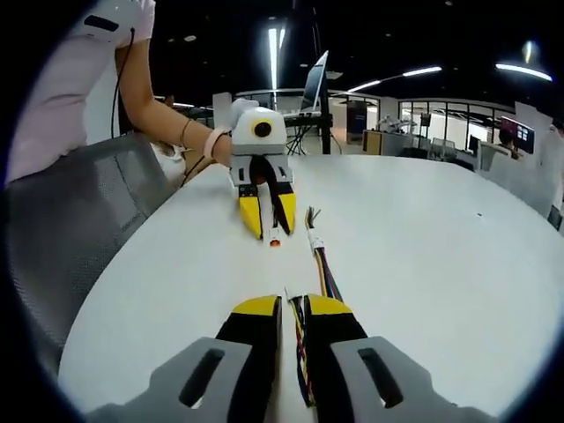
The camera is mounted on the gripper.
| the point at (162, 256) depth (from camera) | 17cm |
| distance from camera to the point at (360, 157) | 62cm |
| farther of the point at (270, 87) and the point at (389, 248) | the point at (270, 87) |
